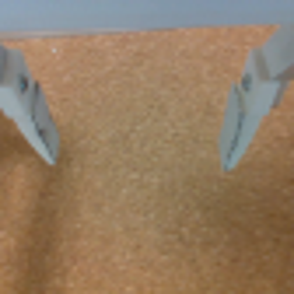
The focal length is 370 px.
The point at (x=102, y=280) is 0 cm above the work surface.
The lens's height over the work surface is 36 cm.
